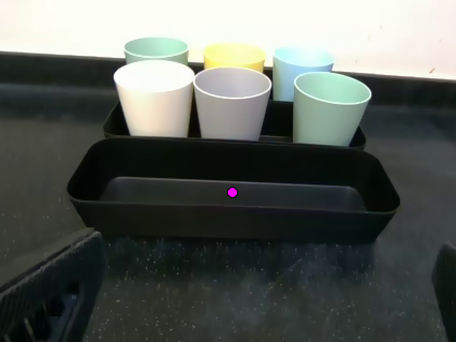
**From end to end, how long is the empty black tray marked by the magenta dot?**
26.5 centimetres

